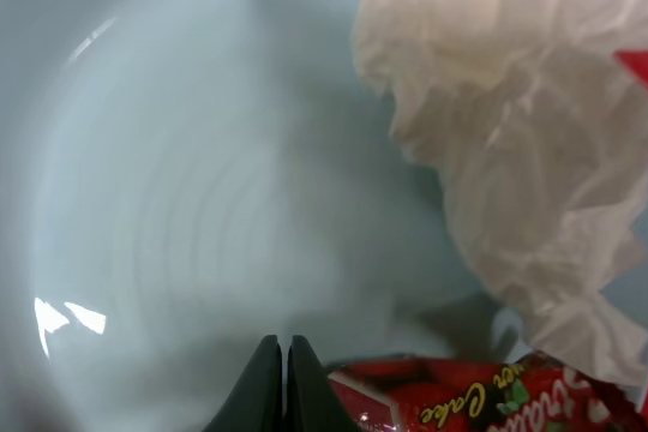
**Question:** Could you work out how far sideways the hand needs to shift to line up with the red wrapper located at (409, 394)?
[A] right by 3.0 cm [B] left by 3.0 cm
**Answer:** [A] right by 3.0 cm

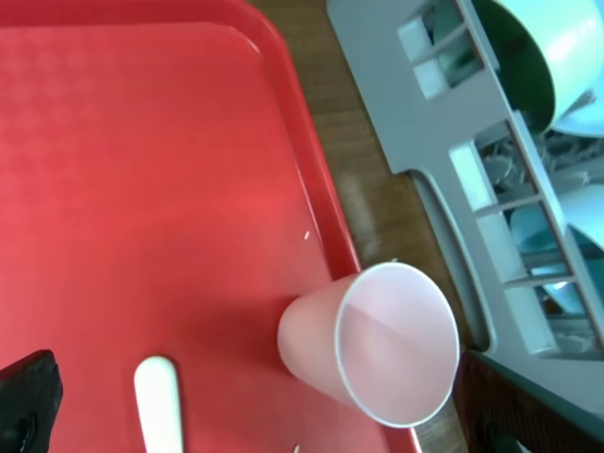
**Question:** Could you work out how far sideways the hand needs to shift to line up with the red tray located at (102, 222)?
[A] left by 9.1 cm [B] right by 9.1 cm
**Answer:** [A] left by 9.1 cm

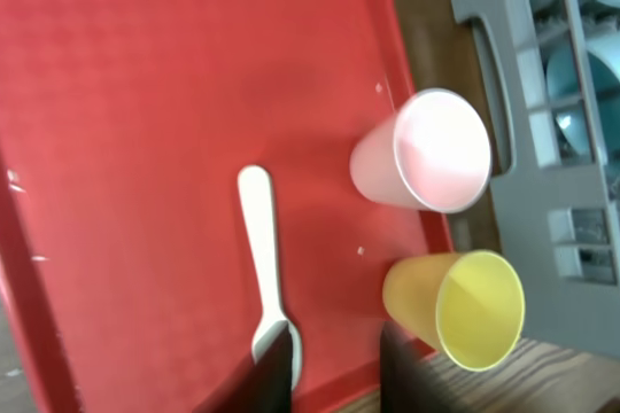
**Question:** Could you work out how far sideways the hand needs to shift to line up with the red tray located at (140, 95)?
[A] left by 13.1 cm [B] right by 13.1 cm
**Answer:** [A] left by 13.1 cm

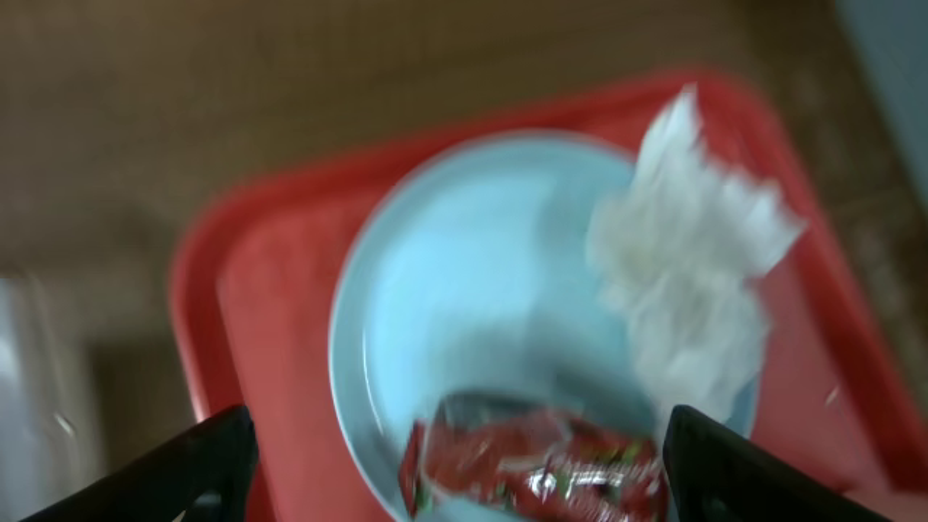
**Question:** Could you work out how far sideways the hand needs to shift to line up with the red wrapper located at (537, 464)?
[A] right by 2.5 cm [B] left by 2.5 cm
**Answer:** [A] right by 2.5 cm

